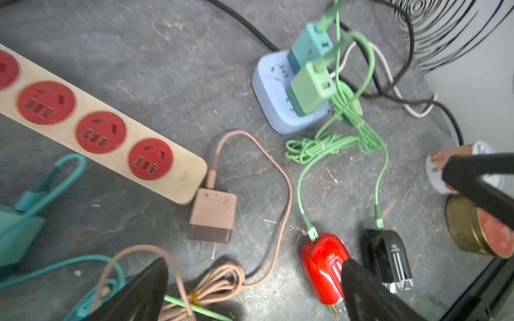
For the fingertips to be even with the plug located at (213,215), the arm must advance 69 millimetres.
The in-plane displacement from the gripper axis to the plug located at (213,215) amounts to 40 millimetres to the left and 31 millimetres down.
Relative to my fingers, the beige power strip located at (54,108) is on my left.
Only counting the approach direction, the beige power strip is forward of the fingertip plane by 89 millimetres.
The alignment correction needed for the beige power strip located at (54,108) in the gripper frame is 166 millimetres to the left and 59 millimetres up.
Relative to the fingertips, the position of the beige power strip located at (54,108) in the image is higher.
